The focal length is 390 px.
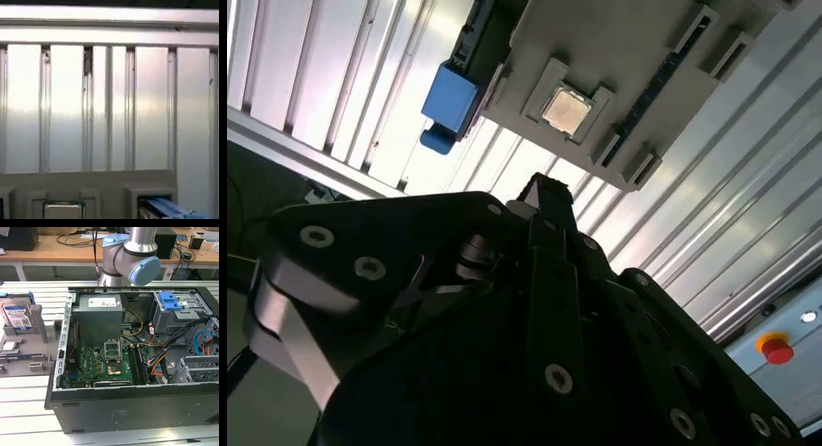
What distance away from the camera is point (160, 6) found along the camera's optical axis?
49.92 inches

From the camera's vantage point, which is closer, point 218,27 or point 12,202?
point 12,202

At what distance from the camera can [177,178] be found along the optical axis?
0.367 meters

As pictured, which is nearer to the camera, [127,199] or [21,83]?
[127,199]

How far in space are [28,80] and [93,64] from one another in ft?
0.206

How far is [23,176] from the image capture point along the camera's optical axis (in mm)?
347

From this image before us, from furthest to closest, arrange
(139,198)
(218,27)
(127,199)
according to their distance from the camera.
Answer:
(218,27), (127,199), (139,198)

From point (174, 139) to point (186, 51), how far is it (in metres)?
0.084

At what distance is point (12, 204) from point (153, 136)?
0.143 m

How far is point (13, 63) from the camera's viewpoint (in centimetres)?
36.6

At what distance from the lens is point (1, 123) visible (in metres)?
0.362

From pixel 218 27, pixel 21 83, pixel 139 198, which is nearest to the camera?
pixel 139 198

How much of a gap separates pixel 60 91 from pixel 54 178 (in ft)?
0.266

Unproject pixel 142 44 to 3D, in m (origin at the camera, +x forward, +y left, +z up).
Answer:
(0.379, -0.031, 0.062)

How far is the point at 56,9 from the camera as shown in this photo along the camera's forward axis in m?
0.374

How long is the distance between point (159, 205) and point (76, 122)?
11.8 cm

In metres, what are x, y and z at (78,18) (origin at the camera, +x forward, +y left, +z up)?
(0.373, 0.029, 0.085)

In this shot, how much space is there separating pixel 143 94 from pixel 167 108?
0.085 ft

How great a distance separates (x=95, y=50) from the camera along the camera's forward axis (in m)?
0.373

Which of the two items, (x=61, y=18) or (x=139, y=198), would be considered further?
(x=61, y=18)

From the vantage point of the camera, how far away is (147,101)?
373 mm

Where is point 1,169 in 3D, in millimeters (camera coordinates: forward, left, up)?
(355, 100, -55)

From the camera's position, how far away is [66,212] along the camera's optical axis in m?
0.334
